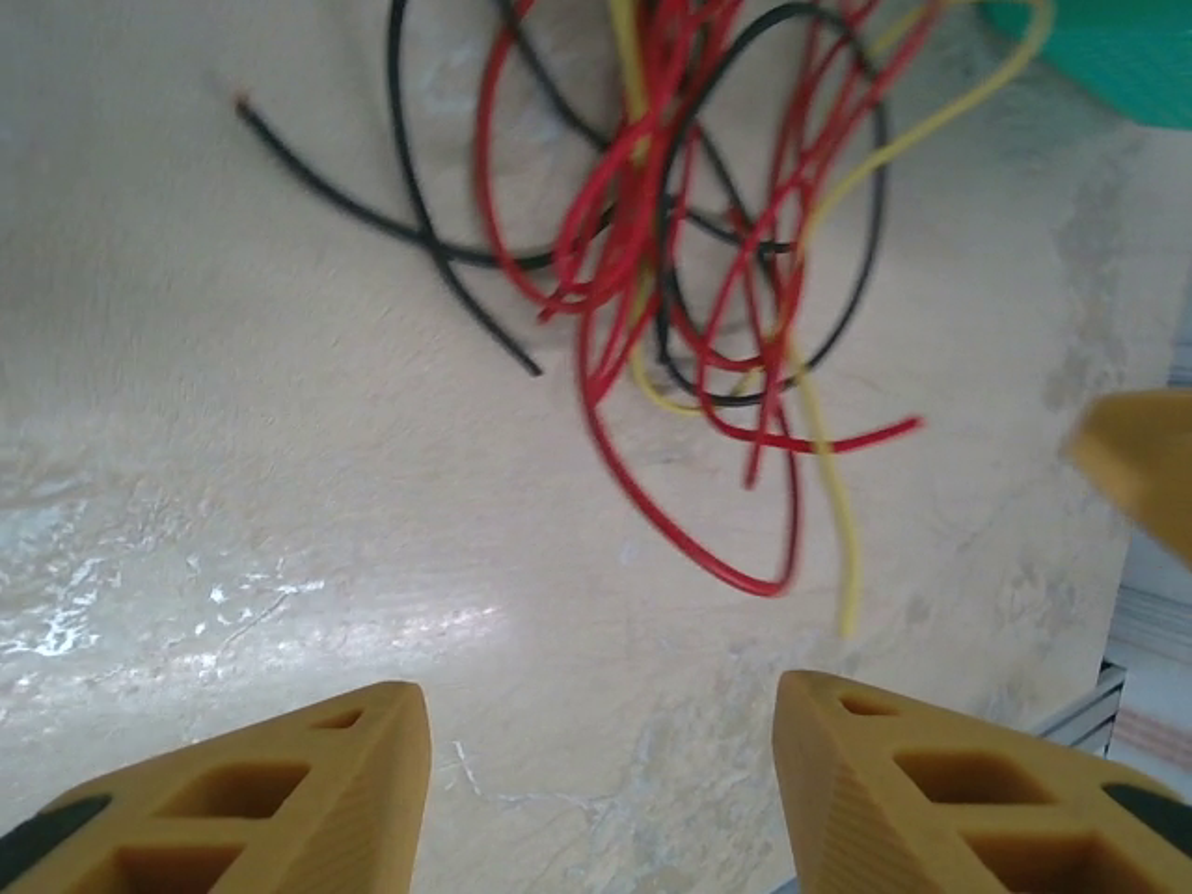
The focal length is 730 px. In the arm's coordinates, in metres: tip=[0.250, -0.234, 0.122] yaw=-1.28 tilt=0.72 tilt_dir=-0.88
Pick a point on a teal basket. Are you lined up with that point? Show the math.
Teal basket: at (1127, 47)
Where the gripper would land if lowered straight down: (319, 515)
Error right in the image ≈ 0.304 m
Error up in the image ≈ 0.150 m
Image right, in the arm's axes = (cos(yaw), sin(yaw)) = (cos(-1.28), sin(-1.28)) = (0.287, -0.958)
Image up, in the arm's axes = (-sin(yaw), cos(yaw)) = (0.958, 0.287)
Move = error right · image right + error up · image up = 0.304 · (0.287, -0.958) + 0.150 · (0.958, 0.287) = (0.231, -0.248) m
Goal = tip + move = (0.250, -0.234) + (0.231, -0.248) = (0.481, -0.482) m
Distance to move = √(0.231² + (-0.248)²) = 0.339 m
Lined up (within 0.02 m)? 0.339 ≥ 0.02, so no
